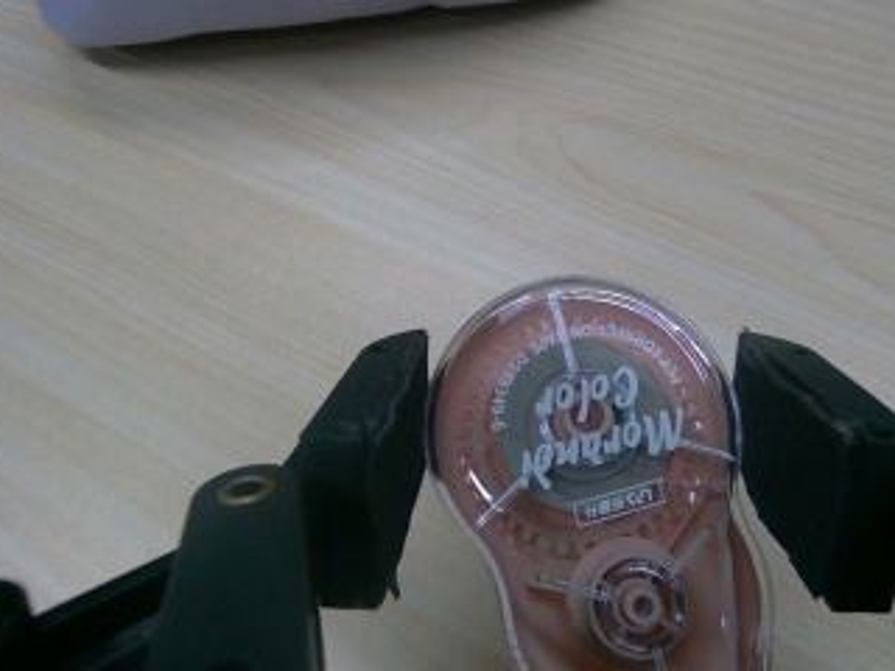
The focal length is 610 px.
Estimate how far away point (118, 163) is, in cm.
20.2
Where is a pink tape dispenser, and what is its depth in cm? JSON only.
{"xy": [583, 434], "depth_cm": 8.1}
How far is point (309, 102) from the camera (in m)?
0.217
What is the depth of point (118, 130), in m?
0.211
